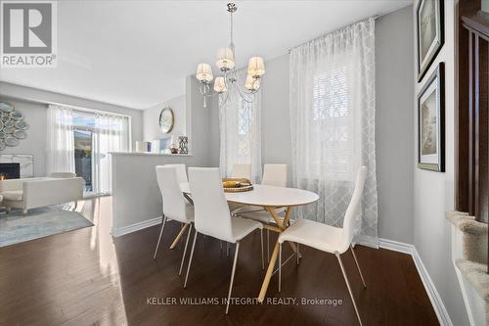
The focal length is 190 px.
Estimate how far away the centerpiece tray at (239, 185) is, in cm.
195.8
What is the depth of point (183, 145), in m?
3.59
